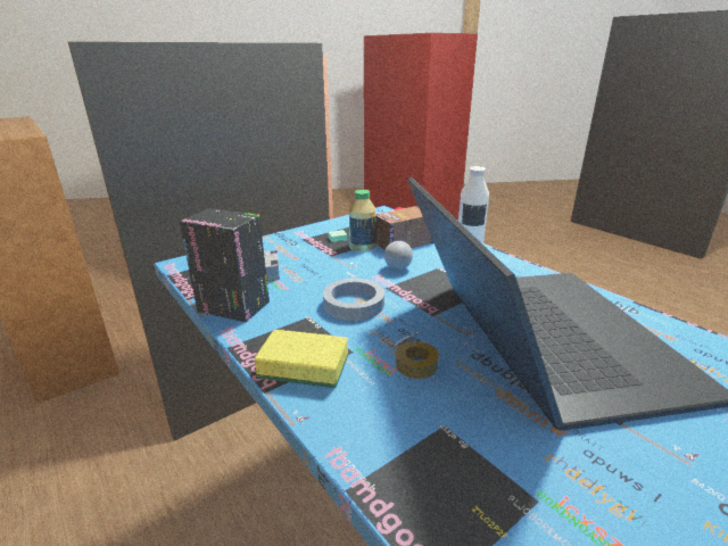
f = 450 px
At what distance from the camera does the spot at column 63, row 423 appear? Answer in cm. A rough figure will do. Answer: around 153 cm
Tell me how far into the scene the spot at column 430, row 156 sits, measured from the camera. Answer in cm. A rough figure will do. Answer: around 267 cm
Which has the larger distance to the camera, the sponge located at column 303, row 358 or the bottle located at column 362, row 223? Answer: the bottle
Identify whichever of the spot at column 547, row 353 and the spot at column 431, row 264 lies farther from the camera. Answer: the spot at column 431, row 264
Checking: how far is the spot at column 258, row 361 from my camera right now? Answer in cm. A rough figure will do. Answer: around 58 cm
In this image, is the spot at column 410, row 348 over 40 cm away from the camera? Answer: yes
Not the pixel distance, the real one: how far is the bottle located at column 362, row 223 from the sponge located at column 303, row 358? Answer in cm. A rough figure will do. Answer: around 43 cm
